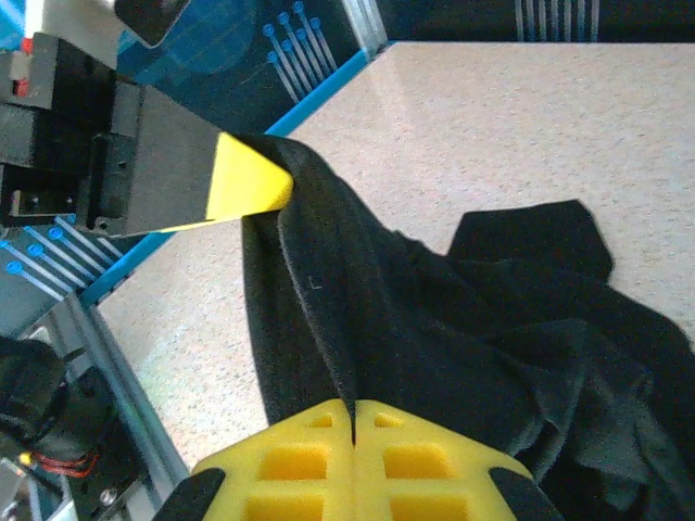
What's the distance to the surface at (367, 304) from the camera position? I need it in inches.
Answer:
approximately 5.5 in
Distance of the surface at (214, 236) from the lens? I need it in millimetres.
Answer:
approximately 621 mm
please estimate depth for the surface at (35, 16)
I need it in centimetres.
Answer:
approximately 15.3 cm
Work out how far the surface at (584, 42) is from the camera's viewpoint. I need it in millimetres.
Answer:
approximately 592 mm
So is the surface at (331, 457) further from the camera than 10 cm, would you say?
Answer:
nope
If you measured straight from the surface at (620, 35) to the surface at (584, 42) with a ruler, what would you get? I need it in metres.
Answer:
approximately 0.047 m
